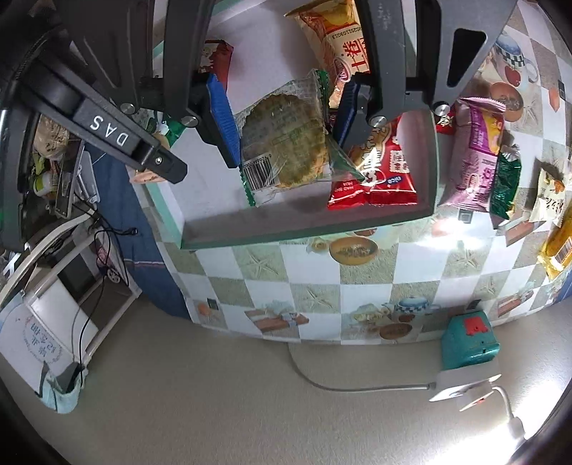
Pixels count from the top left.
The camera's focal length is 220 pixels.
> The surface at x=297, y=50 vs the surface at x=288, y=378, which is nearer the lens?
surface at x=297, y=50
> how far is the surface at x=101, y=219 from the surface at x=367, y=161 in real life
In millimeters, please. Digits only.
510
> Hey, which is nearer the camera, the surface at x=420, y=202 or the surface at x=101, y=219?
surface at x=420, y=202
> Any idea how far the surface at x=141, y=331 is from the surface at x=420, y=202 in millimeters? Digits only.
619
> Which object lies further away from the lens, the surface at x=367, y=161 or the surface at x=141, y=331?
surface at x=141, y=331
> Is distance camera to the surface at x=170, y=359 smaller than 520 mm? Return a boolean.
true
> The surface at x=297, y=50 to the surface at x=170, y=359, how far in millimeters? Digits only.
542
